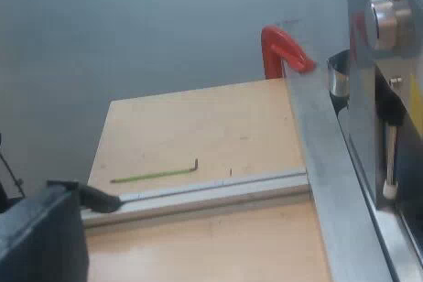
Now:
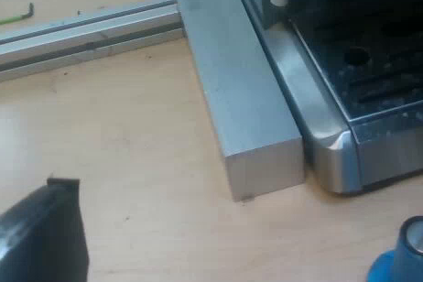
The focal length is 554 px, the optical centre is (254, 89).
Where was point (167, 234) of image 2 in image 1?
out of view
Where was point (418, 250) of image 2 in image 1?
out of view
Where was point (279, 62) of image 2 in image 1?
[387, 240]
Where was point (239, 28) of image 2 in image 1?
[356, 207]
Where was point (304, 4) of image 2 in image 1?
[409, 195]
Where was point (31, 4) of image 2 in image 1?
[196, 159]
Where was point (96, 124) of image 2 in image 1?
[241, 267]
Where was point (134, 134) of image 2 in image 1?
[269, 280]
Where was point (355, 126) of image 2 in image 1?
out of view
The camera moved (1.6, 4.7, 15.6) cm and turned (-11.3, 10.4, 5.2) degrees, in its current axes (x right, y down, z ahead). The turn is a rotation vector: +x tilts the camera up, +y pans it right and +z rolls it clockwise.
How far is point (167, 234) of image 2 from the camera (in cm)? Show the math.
Same point in image 1: out of view, so can't triangulate
Estimated depth: about 36.4 cm
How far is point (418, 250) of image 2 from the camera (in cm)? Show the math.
Same point in image 1: out of view, so can't triangulate
Estimated depth: about 27.0 cm
